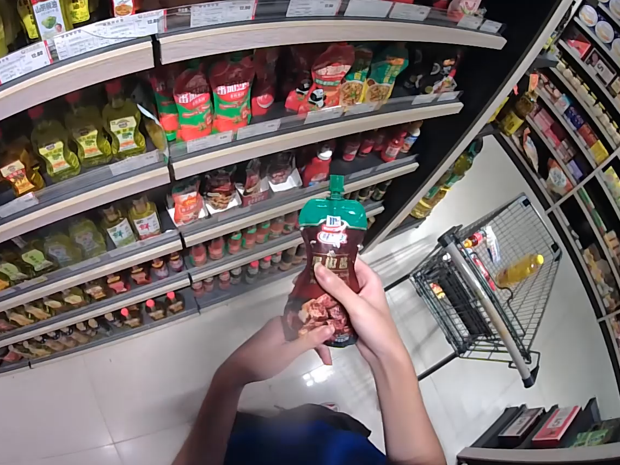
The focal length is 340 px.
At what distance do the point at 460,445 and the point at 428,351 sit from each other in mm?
721

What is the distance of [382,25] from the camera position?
1.685 ft

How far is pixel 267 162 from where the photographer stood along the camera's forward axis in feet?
3.11

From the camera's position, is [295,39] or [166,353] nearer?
[295,39]

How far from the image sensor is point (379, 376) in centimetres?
38.3

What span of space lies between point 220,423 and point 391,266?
5.796 feet

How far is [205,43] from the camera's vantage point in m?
0.38

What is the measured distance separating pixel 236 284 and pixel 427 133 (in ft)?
3.51

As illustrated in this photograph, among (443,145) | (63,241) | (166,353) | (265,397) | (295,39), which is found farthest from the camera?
(265,397)

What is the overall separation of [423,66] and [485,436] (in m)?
2.07

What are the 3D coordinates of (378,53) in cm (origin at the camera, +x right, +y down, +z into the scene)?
(16.2, -39.3, 65.7)

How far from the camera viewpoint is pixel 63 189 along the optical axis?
499mm

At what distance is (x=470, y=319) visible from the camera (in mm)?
1122

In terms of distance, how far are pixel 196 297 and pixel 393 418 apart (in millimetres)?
1248

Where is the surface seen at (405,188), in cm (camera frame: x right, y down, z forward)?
(42.1, -18.9, 142.3)

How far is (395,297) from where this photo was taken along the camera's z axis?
6.486 ft

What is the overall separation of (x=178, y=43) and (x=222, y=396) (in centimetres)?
44.5

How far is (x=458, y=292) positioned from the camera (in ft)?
3.67

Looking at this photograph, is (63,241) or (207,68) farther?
(63,241)

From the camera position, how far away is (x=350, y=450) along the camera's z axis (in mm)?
429

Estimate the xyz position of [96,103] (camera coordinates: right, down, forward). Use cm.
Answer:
(-39.3, -24.3, 49.9)

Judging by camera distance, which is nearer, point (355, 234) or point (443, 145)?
point (355, 234)

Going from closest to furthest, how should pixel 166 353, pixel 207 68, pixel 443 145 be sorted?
pixel 207 68
pixel 443 145
pixel 166 353
